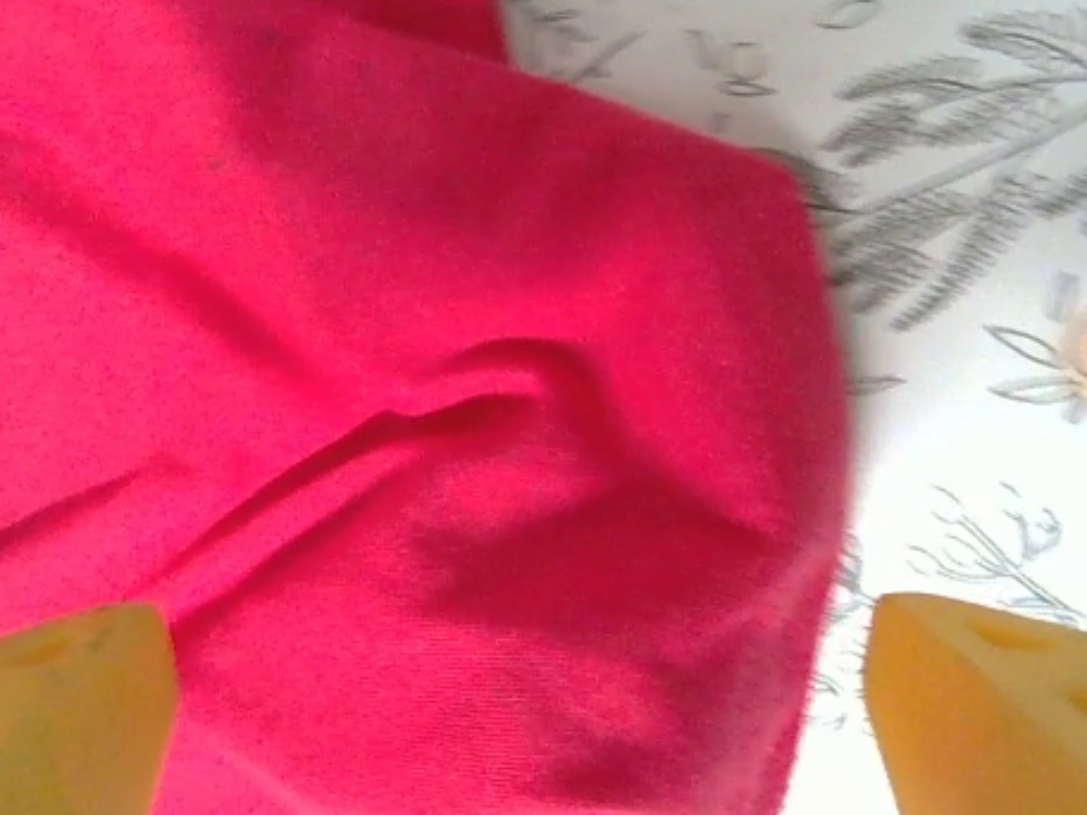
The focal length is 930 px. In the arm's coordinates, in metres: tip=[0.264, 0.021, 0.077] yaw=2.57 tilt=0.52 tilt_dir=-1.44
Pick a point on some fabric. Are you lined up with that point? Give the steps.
Fabric: pixel (179, 275)
Spot straight below the gripper: (619, 522)
Error right in the image ~ -0.088 m
Error up in the image ~ 0.035 m
Image right, in the arm's axes = (cos(yaw), sin(yaw)) = (cos(2.57), sin(2.57)) = (-0.841, 0.541)
Image up, in the arm's axes = (-sin(yaw), cos(yaw)) = (-0.541, -0.841)
Move = error right * image right + error up * image up = -0.088 * (-0.841, 0.541) + 0.035 * (-0.541, -0.841) = (0.055, -0.077) m
Target = tip + move = (0.264, 0.021) + (0.055, -0.077) = (0.319, -0.056) m
Distance to move = sqrt(0.055**2 + (-0.077)**2) = 0.095 m
Lined up (within 0.02 m)? 0.095 >= 0.02, so no
